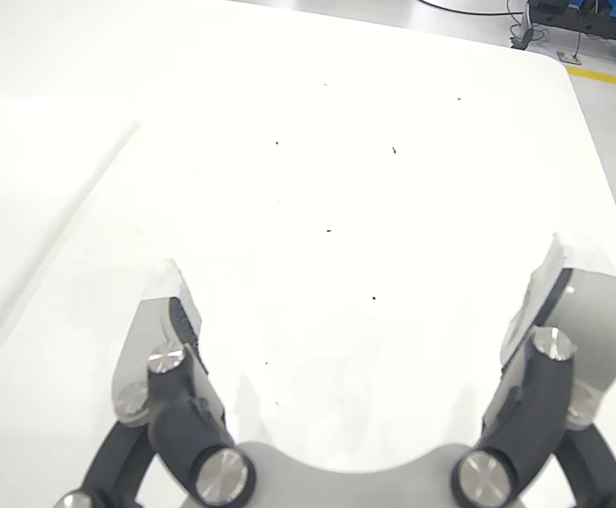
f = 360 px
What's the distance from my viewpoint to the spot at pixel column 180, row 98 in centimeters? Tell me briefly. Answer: 33.4 cm, roughly.
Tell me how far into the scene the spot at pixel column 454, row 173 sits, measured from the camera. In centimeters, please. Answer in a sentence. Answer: It's 28.5 cm away.
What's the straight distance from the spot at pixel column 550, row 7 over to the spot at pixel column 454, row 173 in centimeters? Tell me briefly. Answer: Around 210.5 cm, point to point.
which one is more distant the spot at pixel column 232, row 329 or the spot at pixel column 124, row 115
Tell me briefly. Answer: The spot at pixel column 124, row 115.
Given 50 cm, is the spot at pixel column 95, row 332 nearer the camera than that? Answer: yes
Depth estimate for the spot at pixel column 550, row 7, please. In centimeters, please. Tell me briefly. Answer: Looks like 159.0 cm.
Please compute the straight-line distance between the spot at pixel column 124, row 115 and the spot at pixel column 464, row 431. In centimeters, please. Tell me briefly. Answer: Close to 35.7 cm.
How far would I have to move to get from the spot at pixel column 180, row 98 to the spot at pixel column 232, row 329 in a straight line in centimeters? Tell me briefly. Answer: Approximately 23.5 cm.
